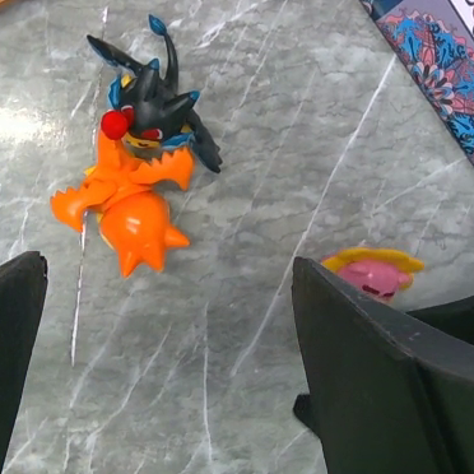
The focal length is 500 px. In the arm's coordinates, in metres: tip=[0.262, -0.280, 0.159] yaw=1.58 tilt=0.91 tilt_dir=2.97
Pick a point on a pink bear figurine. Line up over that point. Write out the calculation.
Pink bear figurine: at (381, 273)
Going straight down, the gripper lands at: (130, 242)
Error right in the image ≈ 0.131 m
Error up in the image ≈ -0.015 m
Image right, in the arm's axes = (cos(yaw), sin(yaw)) = (cos(1.58), sin(1.58)) = (-0.009, 1.000)
Image up, in the arm's axes = (-sin(yaw), cos(yaw)) = (-1.000, -0.009)
Move = error right × image right + error up × image up = 0.131 × (-0.009, 1.000) + (-0.015) × (-1.000, -0.009) = (0.014, 0.131) m
Target = tip + move = (0.262, -0.280) + (0.014, 0.131) = (0.276, -0.149) m
Length of the move = √(0.014² + 0.131²) = 0.132 m
Lined up before the move (within 0.02 m)? 0.132 ≥ 0.02, so no
